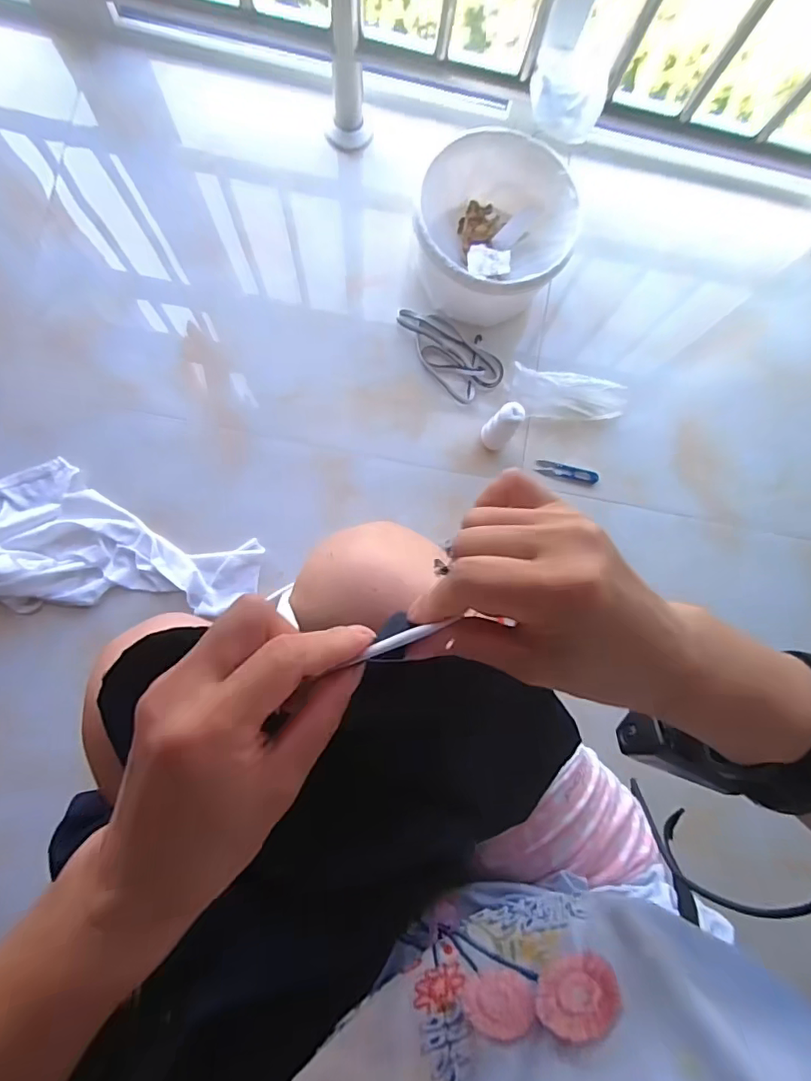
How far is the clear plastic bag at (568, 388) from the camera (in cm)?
82.4
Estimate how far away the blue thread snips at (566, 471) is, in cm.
83.5
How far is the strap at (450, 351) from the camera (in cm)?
83.1
